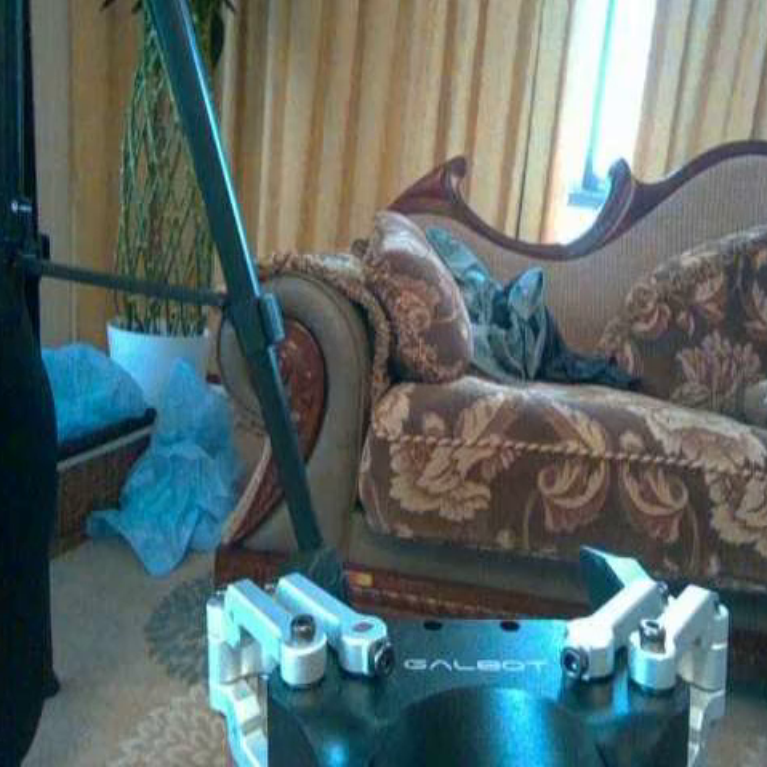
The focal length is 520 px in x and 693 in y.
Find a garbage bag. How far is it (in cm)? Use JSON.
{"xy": [96, 394], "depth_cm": 134.2}
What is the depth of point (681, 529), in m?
0.983
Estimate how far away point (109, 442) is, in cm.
133.8
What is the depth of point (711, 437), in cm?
103.9
